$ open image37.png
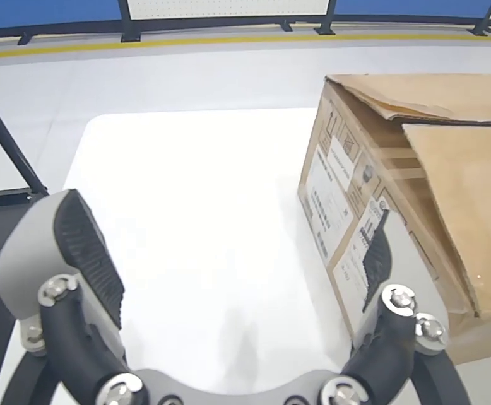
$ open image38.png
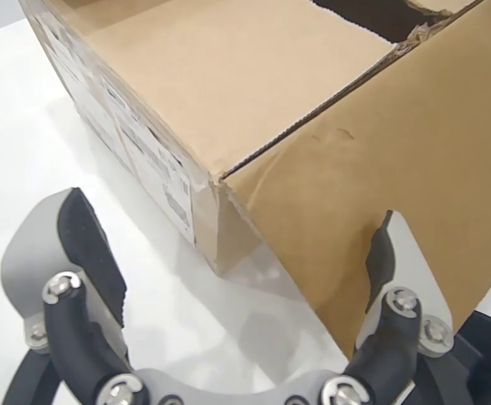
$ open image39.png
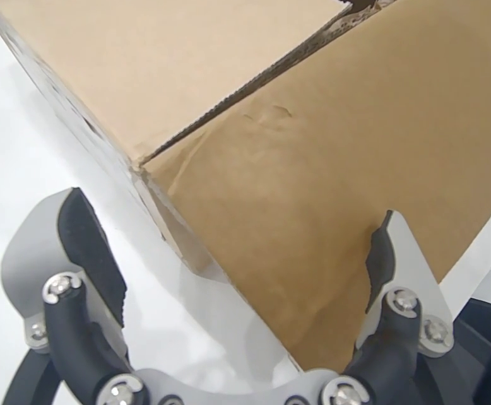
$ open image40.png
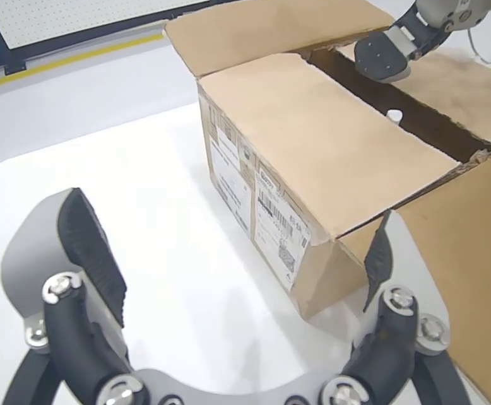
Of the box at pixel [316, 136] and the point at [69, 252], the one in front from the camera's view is the point at [69, 252].
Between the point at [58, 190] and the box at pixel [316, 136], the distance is thirty-eight centimetres.
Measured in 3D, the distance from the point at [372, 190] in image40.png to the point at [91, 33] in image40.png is two hundred forty-six centimetres.
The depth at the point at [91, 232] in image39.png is ten centimetres.
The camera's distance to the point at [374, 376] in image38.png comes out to seven centimetres.
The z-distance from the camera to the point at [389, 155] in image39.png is fourteen centimetres.
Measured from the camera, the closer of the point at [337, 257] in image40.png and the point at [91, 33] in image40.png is the point at [337, 257] in image40.png.
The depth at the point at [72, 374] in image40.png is six centimetres.
